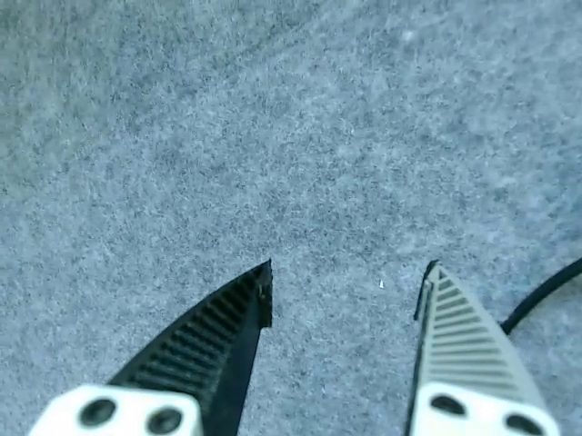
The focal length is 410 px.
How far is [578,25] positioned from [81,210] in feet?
0.777

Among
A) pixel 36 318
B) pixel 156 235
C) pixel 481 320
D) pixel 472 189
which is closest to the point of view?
pixel 481 320

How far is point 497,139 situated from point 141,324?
0.649 ft

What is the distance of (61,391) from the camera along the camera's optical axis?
273 mm

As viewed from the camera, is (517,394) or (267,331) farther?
(267,331)

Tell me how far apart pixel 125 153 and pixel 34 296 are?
129 mm

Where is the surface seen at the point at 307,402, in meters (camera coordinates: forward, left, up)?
(0.195, -0.007, -0.088)

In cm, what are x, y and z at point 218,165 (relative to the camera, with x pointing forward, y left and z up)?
(18.7, 3.3, 2.4)

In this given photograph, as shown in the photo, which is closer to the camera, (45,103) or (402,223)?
(402,223)

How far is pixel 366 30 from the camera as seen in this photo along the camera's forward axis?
5.89 inches

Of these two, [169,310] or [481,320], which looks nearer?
[481,320]

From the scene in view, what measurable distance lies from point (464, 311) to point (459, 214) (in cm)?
5.6

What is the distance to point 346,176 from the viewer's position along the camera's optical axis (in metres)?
0.164

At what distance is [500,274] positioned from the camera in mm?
149

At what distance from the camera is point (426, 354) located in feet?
0.288

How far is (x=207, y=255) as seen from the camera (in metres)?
0.201

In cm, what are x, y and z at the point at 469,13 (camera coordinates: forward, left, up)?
(13.6, -5.8, 6.7)

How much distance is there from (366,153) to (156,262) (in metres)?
0.124

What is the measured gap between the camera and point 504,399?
2.98 inches

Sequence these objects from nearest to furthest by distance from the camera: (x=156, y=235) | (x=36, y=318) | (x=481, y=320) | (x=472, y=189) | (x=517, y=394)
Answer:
(x=517, y=394) → (x=481, y=320) → (x=472, y=189) → (x=156, y=235) → (x=36, y=318)

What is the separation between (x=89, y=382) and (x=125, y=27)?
20.9 centimetres

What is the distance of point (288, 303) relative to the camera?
18.8 centimetres

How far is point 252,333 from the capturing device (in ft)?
0.373
